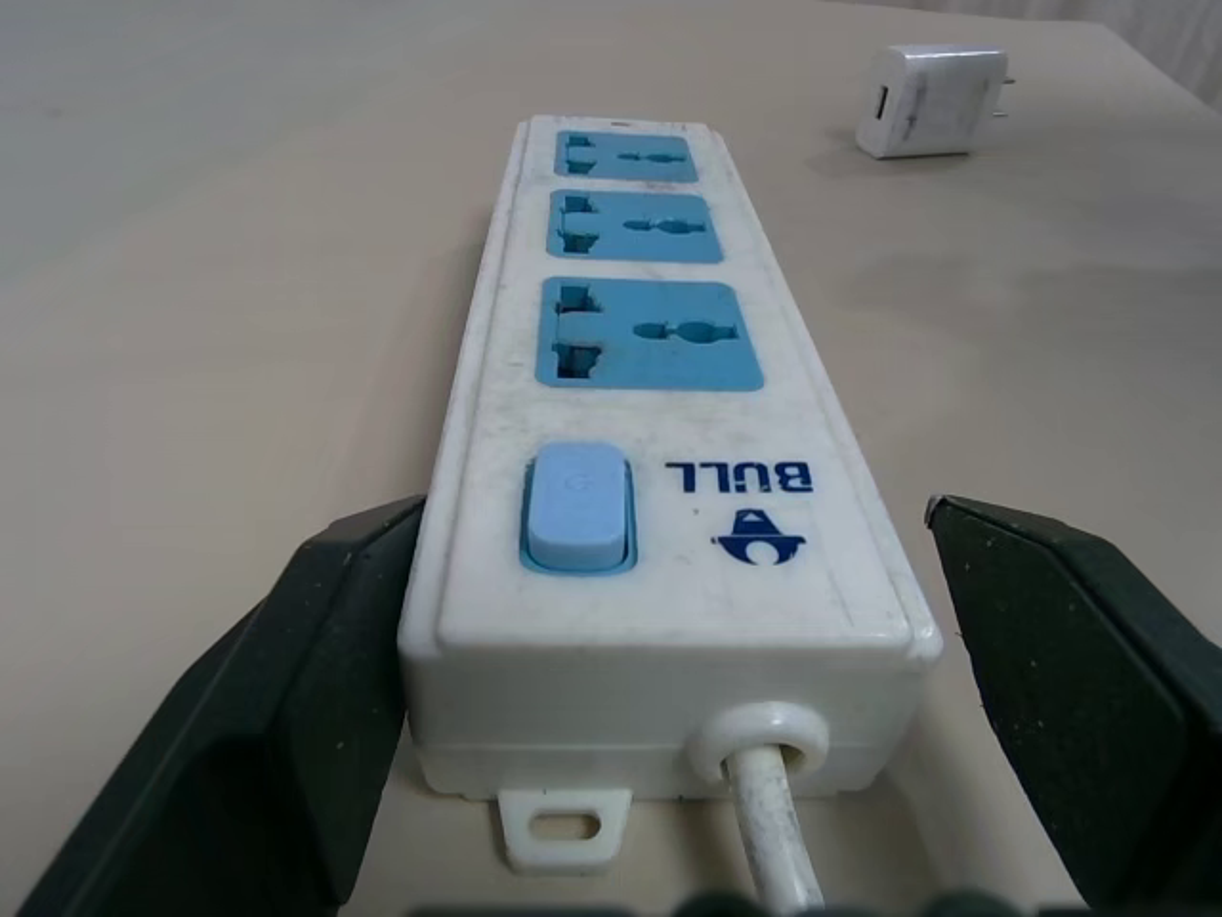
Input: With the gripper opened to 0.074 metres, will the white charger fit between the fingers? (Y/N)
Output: Y
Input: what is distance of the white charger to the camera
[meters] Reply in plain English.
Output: From the lens, the white charger is about 0.279 metres away.
